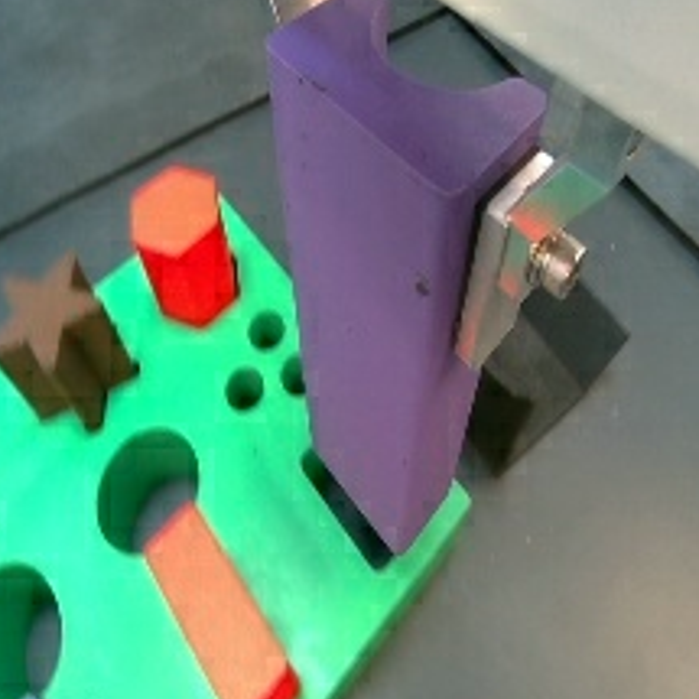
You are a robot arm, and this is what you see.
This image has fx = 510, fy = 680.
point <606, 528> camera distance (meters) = 0.302
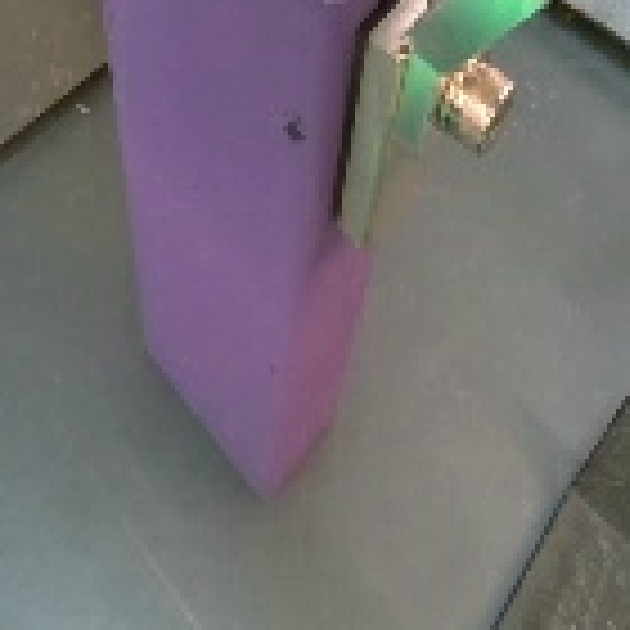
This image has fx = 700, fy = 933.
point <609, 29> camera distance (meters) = 0.310
